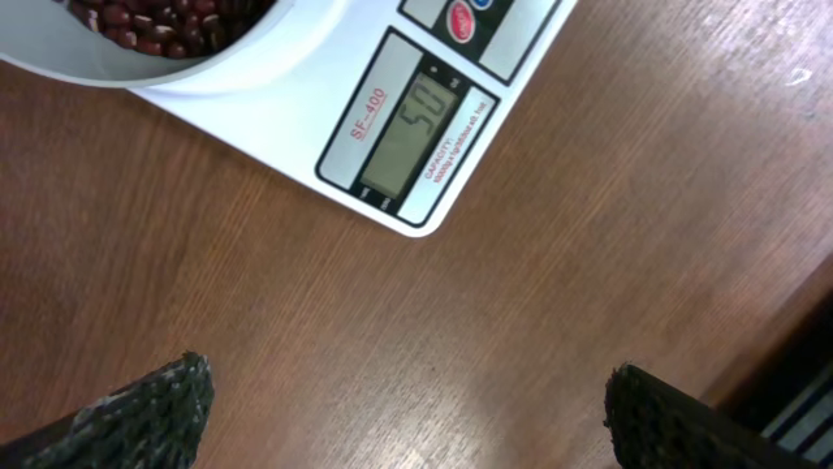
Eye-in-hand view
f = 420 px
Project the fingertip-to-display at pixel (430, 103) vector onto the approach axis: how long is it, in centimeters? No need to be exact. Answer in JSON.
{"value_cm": 11}

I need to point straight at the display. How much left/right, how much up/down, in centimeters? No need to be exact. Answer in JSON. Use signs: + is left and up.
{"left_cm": -1, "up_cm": 4}

